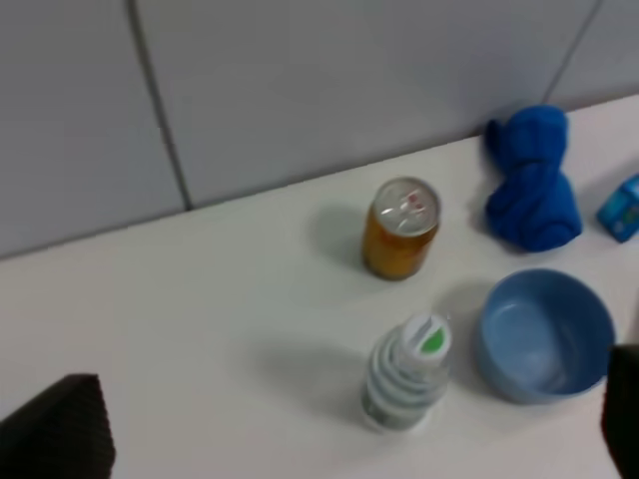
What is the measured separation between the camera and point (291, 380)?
1.709 ft

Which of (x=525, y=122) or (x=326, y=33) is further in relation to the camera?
(x=525, y=122)

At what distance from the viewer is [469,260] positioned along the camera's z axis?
1.961ft

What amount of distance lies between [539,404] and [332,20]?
361 mm

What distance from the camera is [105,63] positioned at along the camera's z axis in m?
0.418

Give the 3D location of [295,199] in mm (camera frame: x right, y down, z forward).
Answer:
(-31, -44, 613)

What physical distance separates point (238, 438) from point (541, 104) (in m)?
0.472

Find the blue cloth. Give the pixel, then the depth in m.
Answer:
(531, 180), 0.588 m

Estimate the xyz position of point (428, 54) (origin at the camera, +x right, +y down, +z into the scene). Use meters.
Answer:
(0.090, -0.163, 0.528)

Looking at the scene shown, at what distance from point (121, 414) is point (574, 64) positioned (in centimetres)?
54.7

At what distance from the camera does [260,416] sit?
504 millimetres

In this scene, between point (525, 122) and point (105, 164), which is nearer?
point (105, 164)

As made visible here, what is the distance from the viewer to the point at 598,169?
2.234ft

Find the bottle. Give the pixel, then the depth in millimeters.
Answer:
(404, 384), 409 millimeters

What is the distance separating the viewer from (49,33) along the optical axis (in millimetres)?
383

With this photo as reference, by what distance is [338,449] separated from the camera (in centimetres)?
49.6

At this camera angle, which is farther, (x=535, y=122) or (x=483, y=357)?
(x=535, y=122)

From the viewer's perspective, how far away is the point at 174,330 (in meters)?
0.535

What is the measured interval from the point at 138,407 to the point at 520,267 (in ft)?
1.236
